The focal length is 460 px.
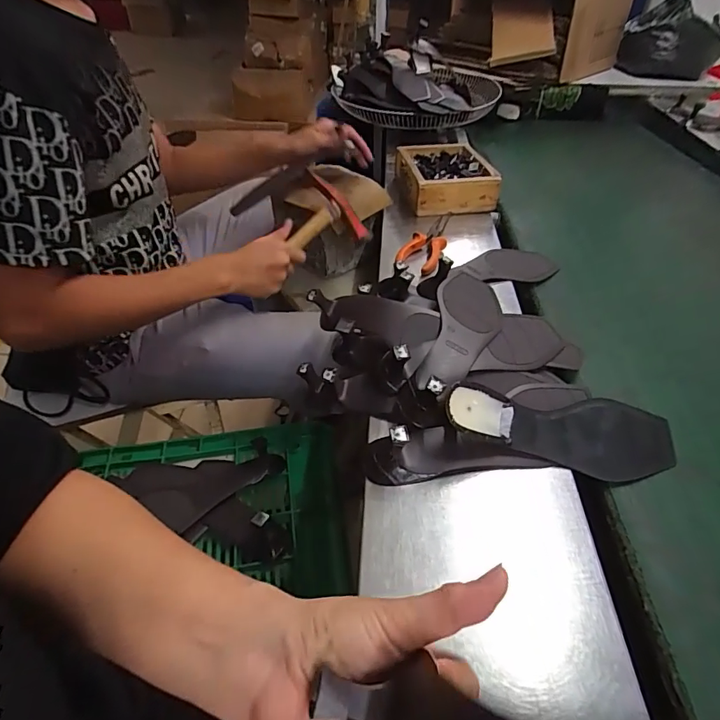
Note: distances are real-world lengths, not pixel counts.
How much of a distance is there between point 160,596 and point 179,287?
435 mm

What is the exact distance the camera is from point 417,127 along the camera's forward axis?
1.060 metres

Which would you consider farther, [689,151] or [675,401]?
[689,151]

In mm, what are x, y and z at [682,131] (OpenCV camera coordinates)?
(884, -626, 1220)

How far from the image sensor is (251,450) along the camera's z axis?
0.717 metres

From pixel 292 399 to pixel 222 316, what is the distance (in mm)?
162

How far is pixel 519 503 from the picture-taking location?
417 mm

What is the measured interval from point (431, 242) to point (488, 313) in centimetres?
20.1

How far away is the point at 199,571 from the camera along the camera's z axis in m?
0.264

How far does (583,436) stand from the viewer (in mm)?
459

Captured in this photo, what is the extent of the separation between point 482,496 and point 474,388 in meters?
0.099

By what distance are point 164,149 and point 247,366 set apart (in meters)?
0.479

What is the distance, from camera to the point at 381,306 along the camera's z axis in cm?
53.7

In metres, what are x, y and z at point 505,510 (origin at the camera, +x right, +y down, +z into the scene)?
(0.131, 0.135, 0.413)

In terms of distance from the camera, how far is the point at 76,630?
0.835 feet

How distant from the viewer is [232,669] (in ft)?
0.743

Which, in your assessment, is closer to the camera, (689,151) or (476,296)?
(476,296)

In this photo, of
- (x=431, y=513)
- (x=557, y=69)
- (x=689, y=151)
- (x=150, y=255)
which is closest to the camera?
(x=431, y=513)

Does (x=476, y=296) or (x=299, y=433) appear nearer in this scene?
(x=476, y=296)

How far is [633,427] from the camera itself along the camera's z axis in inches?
18.59

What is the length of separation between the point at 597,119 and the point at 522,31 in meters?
0.360

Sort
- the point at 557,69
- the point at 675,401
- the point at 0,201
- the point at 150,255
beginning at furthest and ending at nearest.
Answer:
the point at 557,69
the point at 150,255
the point at 675,401
the point at 0,201

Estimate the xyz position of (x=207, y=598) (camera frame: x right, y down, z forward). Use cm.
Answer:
(-8.1, 12.7, 24.9)
